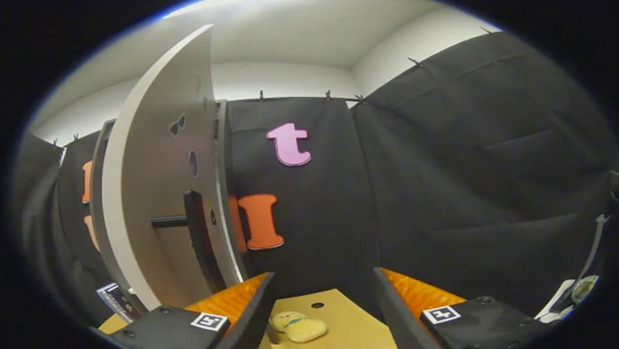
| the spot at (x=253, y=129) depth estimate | 99.0 centimetres. |
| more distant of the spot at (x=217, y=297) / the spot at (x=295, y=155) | The spot at (x=295, y=155). |
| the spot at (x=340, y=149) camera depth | 107.7 centimetres. |
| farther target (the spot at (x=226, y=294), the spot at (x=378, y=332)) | The spot at (x=378, y=332). |
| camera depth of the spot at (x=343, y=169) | 105.7 centimetres. |
